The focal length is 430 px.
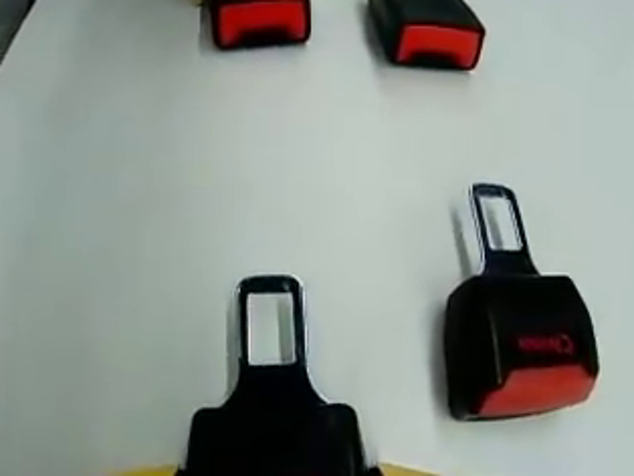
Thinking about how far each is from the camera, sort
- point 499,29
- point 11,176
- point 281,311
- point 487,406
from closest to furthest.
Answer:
point 487,406 → point 281,311 → point 11,176 → point 499,29

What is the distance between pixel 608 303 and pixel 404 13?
0.168 m

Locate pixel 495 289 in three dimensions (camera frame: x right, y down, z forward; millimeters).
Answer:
(61, 16, 136)

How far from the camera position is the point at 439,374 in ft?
0.465

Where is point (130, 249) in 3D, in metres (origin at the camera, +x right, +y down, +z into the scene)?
(-0.071, 0.003, 0.154)

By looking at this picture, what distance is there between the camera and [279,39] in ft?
0.696

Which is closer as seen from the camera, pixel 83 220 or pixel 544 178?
pixel 83 220

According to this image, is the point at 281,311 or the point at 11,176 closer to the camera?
the point at 281,311

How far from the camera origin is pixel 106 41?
220 millimetres

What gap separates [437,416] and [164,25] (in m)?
0.250

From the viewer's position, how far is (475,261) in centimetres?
16.5

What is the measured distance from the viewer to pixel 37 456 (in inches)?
4.40

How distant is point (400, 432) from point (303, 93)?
15.5 cm

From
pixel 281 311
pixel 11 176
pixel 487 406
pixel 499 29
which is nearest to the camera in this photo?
pixel 487 406

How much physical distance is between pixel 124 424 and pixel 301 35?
0.201 meters

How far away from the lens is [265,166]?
17.7 centimetres

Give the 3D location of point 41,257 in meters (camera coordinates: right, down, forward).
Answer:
(-0.111, 0.005, 0.149)

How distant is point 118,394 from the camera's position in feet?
0.417

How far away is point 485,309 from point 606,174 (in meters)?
0.143

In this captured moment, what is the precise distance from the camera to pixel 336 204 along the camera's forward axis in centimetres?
17.1

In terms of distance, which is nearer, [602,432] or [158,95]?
[602,432]

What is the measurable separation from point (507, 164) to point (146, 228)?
0.165 m

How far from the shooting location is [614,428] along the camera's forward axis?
135mm
